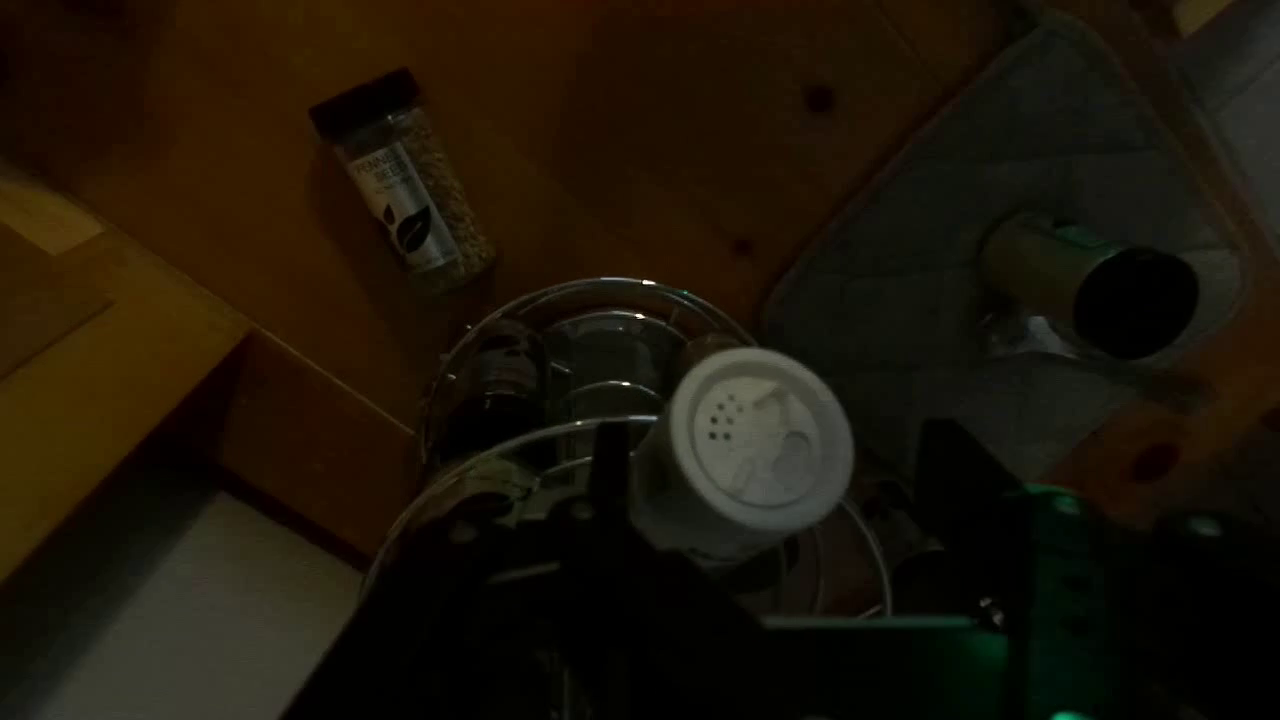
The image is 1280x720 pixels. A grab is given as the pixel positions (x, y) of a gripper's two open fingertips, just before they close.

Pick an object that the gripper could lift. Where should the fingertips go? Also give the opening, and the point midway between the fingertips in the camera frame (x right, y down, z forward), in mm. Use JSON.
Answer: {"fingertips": [[1044, 354], [1147, 213]], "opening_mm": 70, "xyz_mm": [195, -34, 319]}

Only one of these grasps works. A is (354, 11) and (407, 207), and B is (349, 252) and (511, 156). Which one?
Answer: B

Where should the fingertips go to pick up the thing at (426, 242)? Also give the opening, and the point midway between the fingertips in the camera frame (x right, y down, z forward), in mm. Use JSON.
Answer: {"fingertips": [[358, 206], [479, 156]], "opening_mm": 59, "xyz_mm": [-101, -82, 327]}

